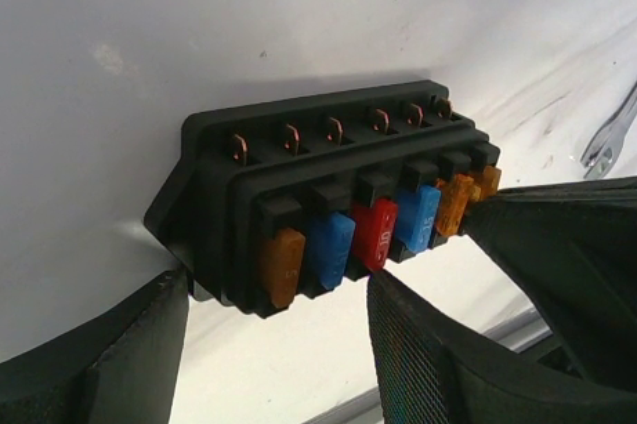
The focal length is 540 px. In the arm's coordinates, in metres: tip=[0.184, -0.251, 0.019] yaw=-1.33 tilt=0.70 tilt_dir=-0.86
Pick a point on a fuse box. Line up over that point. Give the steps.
Fuse box: at (290, 196)
Where the gripper would land: (225, 249)
Offset right in the picture ~ 0.002 m
Offset up in the picture ~ 0.032 m
Picture right, in the arm's axes = (cos(yaw), sin(yaw)) = (cos(-1.33), sin(-1.33)) = (0.238, -0.971)
Picture up, in the arm's axes = (-sin(yaw), cos(yaw)) = (0.971, 0.238)
Move = offset right * picture right + offset up * picture up = 0.002 * (0.238, -0.971) + 0.032 * (0.971, 0.238) = (0.032, 0.006) m
Goal = tip + move = (0.184, -0.251) + (0.032, 0.006) = (0.216, -0.245) m
Length of the move = sqrt(0.032**2 + 0.006**2) = 0.033 m
Already lined up (within 0.02 m)? 0.033 >= 0.02, so no
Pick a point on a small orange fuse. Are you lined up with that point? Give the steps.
Small orange fuse: at (281, 256)
Where the gripper would land: (225, 249)
Offset right in the picture ~ -0.007 m (measured in the arm's xy plane; from this camera angle, the point appears right of the landing spot)
Offset up in the picture ~ 0.022 m
Picture right, in the arm's axes = (cos(yaw), sin(yaw)) = (cos(-1.33), sin(-1.33)) = (0.238, -0.971)
Picture up, in the arm's axes = (-sin(yaw), cos(yaw)) = (0.971, 0.238)
Move = offset right * picture right + offset up * picture up = -0.007 * (0.238, -0.971) + 0.022 * (0.971, 0.238) = (0.020, 0.012) m
Goal = tip + move = (0.184, -0.251) + (0.020, 0.012) = (0.204, -0.239) m
Length of the move = sqrt(0.020**2 + 0.012**2) = 0.023 m
Lined up (within 0.02 m)? 0.023 >= 0.02, so no
